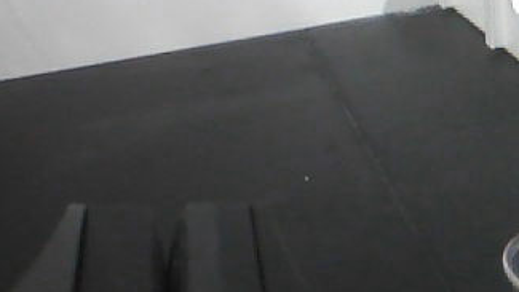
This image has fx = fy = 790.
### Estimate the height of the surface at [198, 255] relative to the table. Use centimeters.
21.1 centimeters

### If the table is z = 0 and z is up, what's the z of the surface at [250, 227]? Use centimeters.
20.9 centimeters

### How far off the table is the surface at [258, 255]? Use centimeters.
20.8 centimeters

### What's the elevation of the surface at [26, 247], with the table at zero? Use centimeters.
0.0 centimeters

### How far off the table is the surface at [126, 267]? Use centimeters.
21.0 centimeters

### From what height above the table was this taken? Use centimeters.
26.3 centimeters

